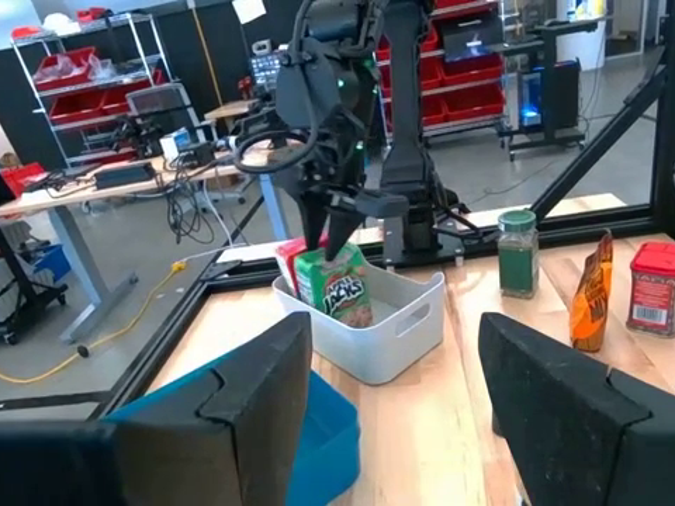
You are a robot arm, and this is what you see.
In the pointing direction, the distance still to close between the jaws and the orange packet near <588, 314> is 12.5 in.
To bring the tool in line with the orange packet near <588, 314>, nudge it right.
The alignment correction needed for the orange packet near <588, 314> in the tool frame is 8.8 in to the right and 6.1 in down.
